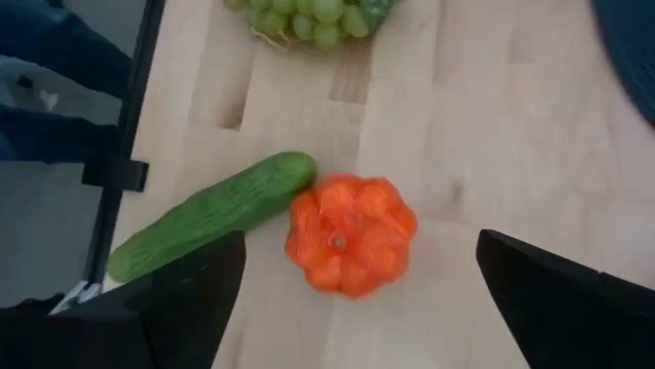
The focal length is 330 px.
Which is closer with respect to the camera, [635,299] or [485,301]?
[635,299]

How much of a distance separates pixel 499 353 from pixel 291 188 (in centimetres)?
17.0

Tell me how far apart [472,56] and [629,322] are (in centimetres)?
21.7

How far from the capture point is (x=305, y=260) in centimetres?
18.2

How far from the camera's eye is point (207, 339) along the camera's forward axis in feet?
0.27

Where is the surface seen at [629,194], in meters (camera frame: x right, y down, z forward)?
(0.192, 0.005, 0.209)

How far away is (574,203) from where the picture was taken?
213 millimetres

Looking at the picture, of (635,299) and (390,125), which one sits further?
(390,125)

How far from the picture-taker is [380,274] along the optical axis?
177mm

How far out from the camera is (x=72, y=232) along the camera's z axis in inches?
43.52

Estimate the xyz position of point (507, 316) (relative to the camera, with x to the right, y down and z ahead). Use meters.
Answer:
(0.050, 0.036, 0.092)

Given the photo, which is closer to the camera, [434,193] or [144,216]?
[434,193]

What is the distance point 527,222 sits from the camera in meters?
0.22

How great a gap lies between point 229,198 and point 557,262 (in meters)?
0.18

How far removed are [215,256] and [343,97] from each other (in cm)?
18.6

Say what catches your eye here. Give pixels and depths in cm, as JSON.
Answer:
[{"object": "orange-red pepper", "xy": [351, 235], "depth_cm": 17.7}, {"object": "cucumber", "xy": [211, 215], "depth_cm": 21.8}]

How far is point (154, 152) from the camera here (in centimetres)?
26.7

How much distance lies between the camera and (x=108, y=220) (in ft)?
0.87
